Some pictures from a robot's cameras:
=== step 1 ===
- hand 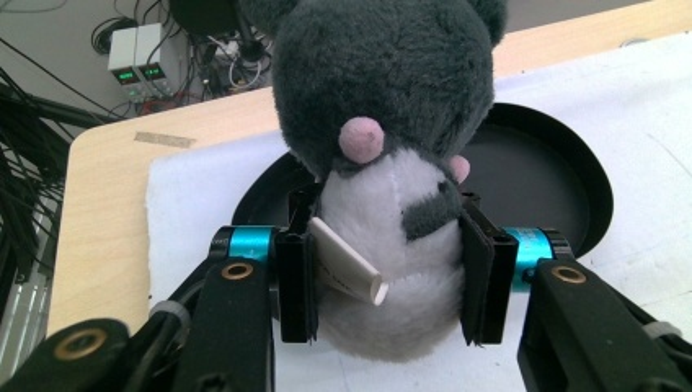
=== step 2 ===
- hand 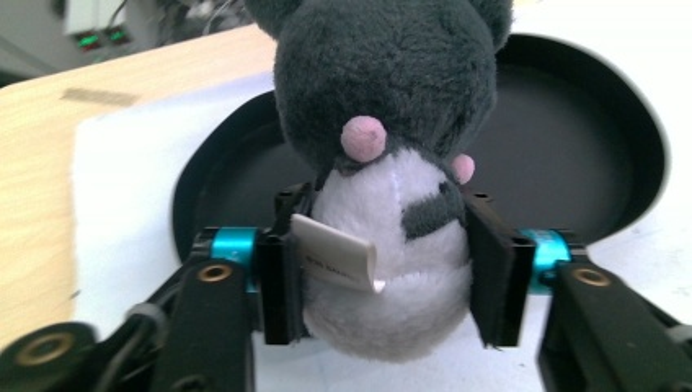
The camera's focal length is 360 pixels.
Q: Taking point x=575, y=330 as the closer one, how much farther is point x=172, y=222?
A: Estimated 13.8 centimeters.
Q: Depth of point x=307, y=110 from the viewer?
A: Close to 8.1 centimeters.
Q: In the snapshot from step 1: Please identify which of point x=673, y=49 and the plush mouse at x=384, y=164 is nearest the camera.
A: The plush mouse at x=384, y=164 is closer.
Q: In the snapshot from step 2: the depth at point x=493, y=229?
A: Looks like 7.7 centimeters.
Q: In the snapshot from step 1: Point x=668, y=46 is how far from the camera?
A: It's 39.1 centimeters away.
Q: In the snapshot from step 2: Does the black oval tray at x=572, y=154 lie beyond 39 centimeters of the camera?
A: No.
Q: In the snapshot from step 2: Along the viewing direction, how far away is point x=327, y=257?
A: The depth is 7.5 centimeters.
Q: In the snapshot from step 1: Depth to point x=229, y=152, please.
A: About 33.8 centimeters from the camera.
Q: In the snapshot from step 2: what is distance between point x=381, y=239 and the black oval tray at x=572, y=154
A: Around 22.2 centimeters.
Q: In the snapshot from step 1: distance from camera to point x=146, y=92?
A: Close to 122.3 centimeters.
